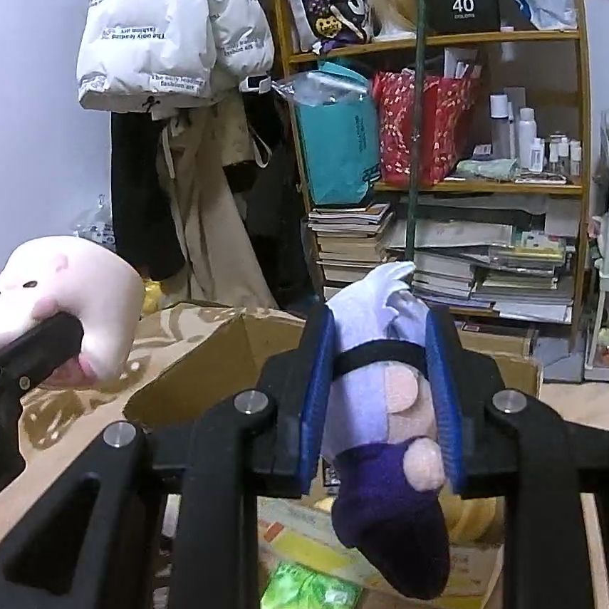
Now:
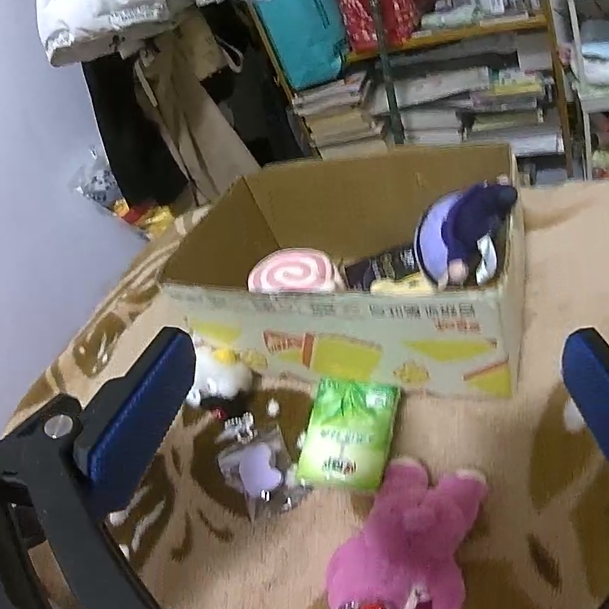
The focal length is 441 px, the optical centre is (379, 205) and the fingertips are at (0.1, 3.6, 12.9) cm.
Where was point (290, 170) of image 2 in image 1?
[292, 326]
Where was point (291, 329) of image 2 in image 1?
[262, 514]
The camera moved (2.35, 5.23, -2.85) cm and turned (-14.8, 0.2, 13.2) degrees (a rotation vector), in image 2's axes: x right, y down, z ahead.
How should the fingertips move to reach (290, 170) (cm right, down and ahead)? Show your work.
Same point in image 1: (292, 326)
Lens distortion: too large to triangulate
Estimated depth ≈ 37.4 cm
Right of the camera ≈ -7.7 cm
Down from the camera ≈ -3.0 cm
From the fingertips = (right, down, depth) - fingertips = (-7.7, -3.0, 37.4) - (0.1, 3.6, 12.9) = (-7.8, -6.6, 24.5) cm
Between the fingers? no
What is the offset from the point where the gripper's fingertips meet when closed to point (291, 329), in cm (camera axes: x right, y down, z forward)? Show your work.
Same point in image 1: (262, 514)
Lens distortion: too large to triangulate
Estimated depth ≈ 26.7 cm
Right of the camera ≈ -5.6 cm
Down from the camera ≈ 7.9 cm
From the fingertips = (right, down, depth) - fingertips = (-5.6, 7.9, 26.7) - (0.1, 3.6, 12.9) = (-5.7, 4.3, 13.8) cm
Between the fingers? no
